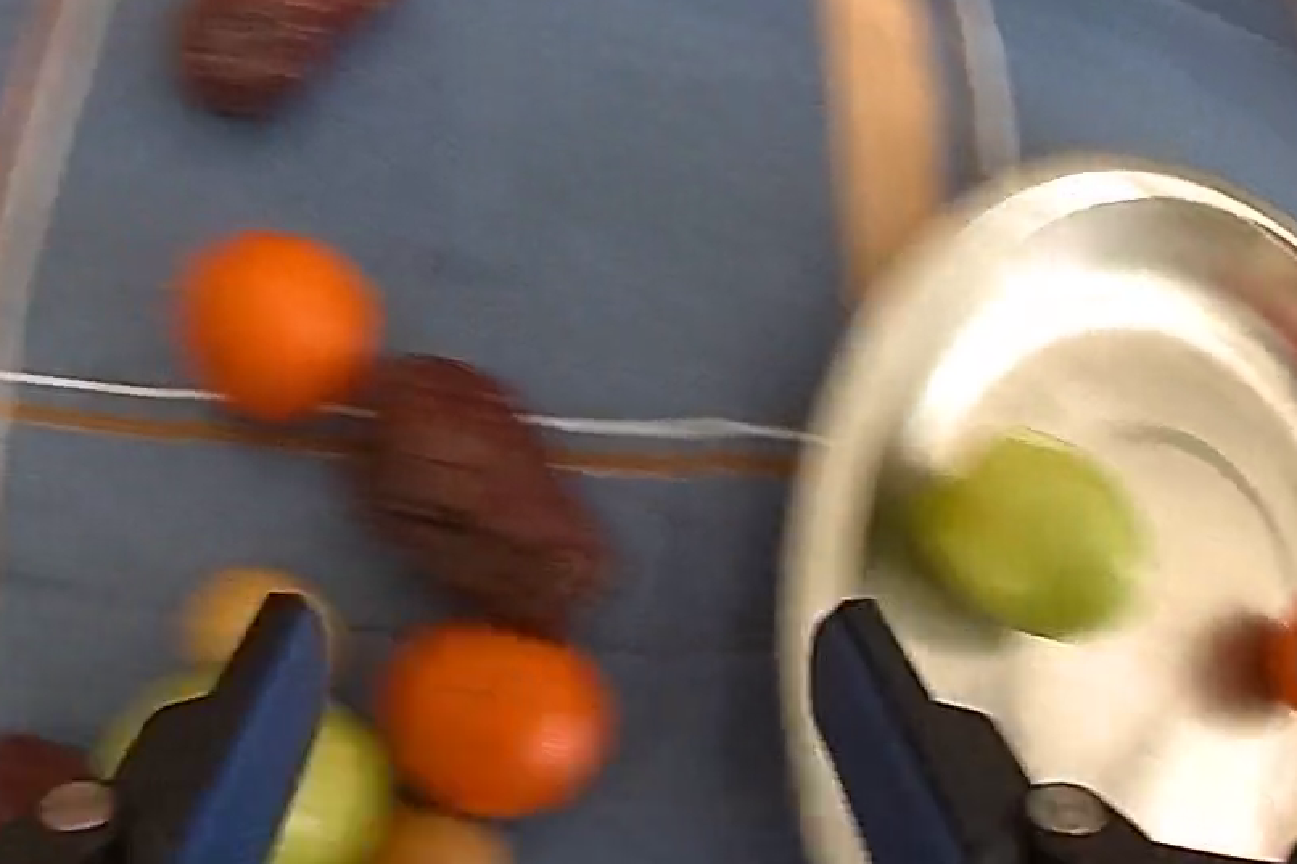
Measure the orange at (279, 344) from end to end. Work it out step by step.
Real size ≈ 3.5 cm
Opposite edges: (279, 232), (279, 420)
Size in the image = 420 − 232 = 188 px
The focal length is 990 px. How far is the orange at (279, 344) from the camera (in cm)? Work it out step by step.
Depth = focal length × real size / size in the image = 990 × 3.5 / 188 = 18.4 cm
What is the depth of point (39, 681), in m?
0.169
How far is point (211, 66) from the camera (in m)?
0.198
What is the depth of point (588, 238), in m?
0.218
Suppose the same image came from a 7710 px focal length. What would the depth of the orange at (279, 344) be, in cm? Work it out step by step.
Depth = focal length × real size / size in the image = 7710 × 3.5 / 188 = 143.5 cm
